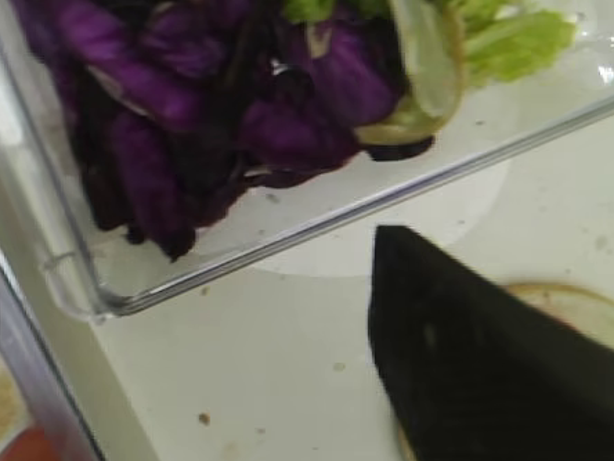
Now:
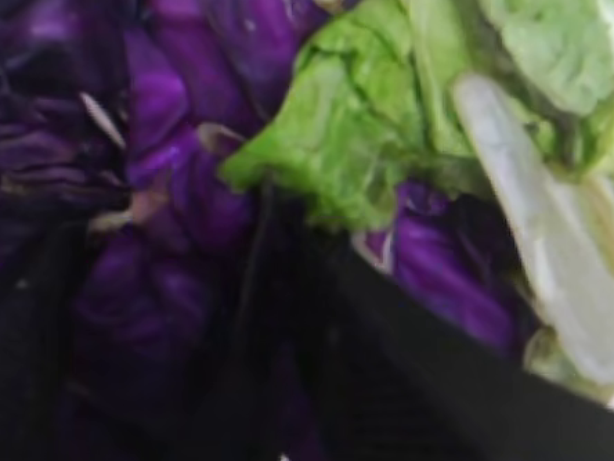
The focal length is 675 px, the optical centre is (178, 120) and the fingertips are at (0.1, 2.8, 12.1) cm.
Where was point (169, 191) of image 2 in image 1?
out of view
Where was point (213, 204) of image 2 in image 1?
[229, 0]
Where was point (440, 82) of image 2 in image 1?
out of view
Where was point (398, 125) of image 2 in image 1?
out of view
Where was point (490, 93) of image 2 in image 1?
out of view
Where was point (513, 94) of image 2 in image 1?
out of view
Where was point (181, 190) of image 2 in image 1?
out of view
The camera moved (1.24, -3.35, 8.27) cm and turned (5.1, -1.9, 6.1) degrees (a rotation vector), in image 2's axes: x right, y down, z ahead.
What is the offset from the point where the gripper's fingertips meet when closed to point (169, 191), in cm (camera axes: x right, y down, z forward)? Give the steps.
Same point in image 1: out of view, so can't triangulate
Estimated depth ≈ 11.5 cm
Right of the camera = (x − centre x) × depth / focal length = (169 − 178) × 11.5 / 675 = -0.2 cm
Down from the camera = (y − centre y) × depth / focal length = (191 − 120) × 11.5 / 675 = 1.2 cm
Offset = (right, down, depth) − fingertips = (-0.2, 1.2, 11.5) − (0.1, 2.8, 12.1) = (-0.3, -1.6, -0.6) cm
Between the fingers? maybe
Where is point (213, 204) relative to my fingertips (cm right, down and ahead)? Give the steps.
Same point in image 1: (229, 0)
Lens distortion: small
Without the rotation = (229, 0) rotated by (-5.1, 1.9, -6.1) degrees = (241, 55)
Parallax in y = 55 − 204 = -149 px
Pixels from centre = 55 − 120 = -65 px
Depth = (focal length × move down − pixels from centre × move ahead) / parallax = (675 × (-3.35) − (-65) × 8.27) / (-149) = (-2261.25 − (-537.55)) / (-149) = -1723.7 / (-149) = 11.6 cm
Right of the camera = (x − centre x) × depth / focal length = (213 − 178) × 11.6 / 675 = 0.6 cm
Down from the camera = (y − centre y) × depth / focal length = (204 − 120) × 11.6 / 675 = 1.4 cm
Offset = (right, down, depth) − fingertips = (0.6, 1.4, 11.6) − (0.1, 2.8, 12.1) = (0.5, -1.4, -0.5) cm
Between the fingers? maybe
